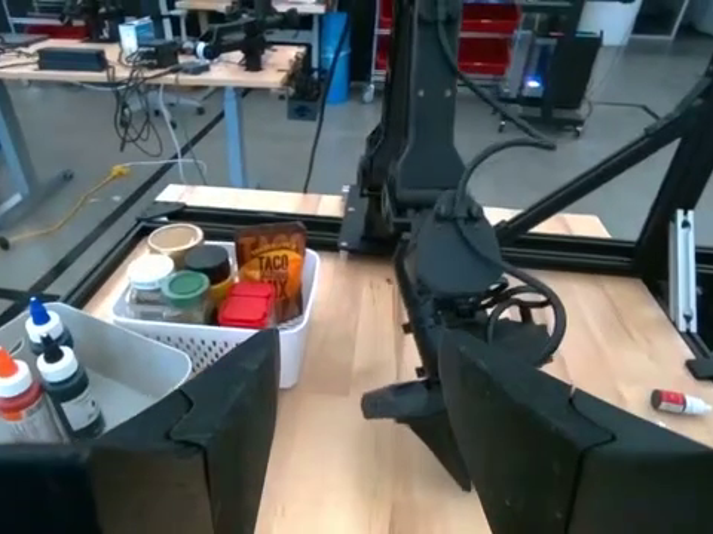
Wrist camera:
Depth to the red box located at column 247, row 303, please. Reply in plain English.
About 18.2 in.
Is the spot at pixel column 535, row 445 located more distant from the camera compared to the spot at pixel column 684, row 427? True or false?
False.
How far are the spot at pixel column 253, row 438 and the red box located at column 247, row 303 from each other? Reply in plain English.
Approximately 15.5 in.
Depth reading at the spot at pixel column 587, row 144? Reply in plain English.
Around 143.7 in.
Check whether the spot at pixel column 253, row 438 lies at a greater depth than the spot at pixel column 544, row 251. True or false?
False.
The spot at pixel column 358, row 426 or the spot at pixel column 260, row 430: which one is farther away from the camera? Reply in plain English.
The spot at pixel column 358, row 426 is the more distant one.
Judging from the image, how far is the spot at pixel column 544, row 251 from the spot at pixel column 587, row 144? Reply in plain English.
Close to 132.9 in.
